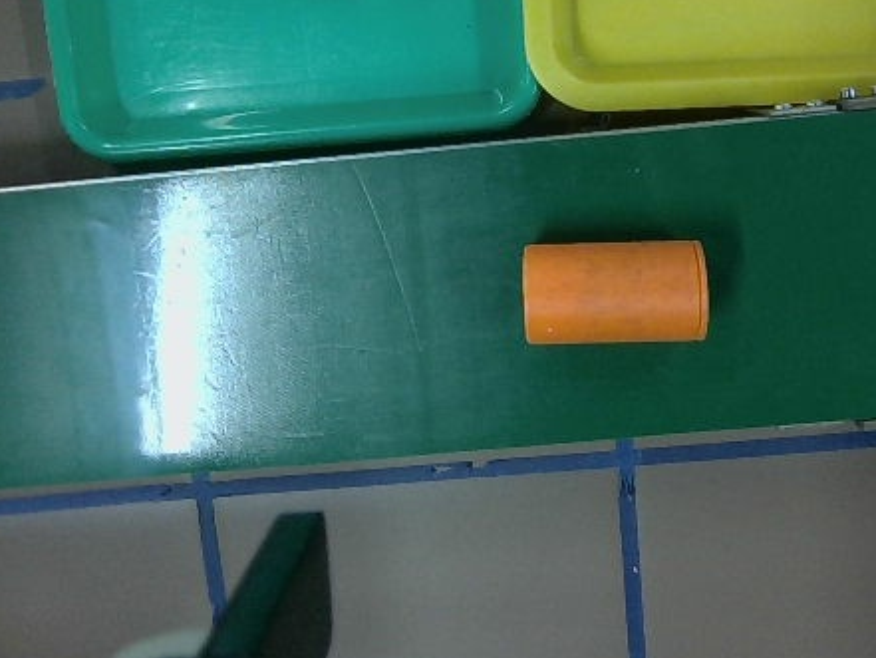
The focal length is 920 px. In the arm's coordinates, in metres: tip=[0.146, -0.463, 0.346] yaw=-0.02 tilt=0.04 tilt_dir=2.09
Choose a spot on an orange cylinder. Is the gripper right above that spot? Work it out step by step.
Orange cylinder: pixel (620, 293)
Spot straight below the gripper: (576, 282)
Offset right in the image ≈ 0.019 m
Offset up in the image ≈ -0.006 m
Image right, in the arm's axes = (cos(yaw), sin(yaw)) = (cos(-0.02), sin(-0.02)) = (1.000, -0.020)
Image up, in the arm's axes = (-sin(yaw), cos(yaw)) = (0.020, 1.000)
Move = offset right × image right + offset up × image up = 0.019 × (1.000, -0.020) + (-0.006) × (0.020, 1.000) = (0.019, -0.006) m
Goal = tip + move = (0.146, -0.463) + (0.019, -0.006) = (0.165, -0.469) m
Distance to move = √(0.019² + (-0.006)²) = 0.01992 m
Lined up (within 0.02 m)? 0.01992 < 0.02, so yes
